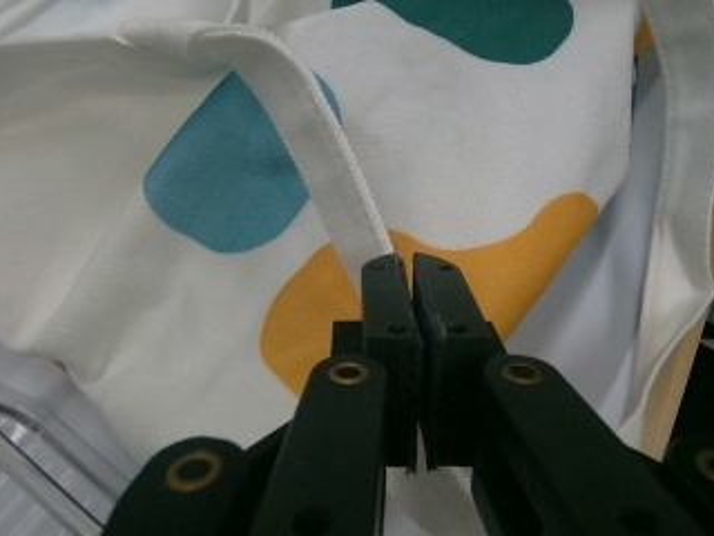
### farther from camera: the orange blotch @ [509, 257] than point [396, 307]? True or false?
True

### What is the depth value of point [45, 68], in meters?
About 0.185 meters

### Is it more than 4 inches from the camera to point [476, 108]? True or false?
True

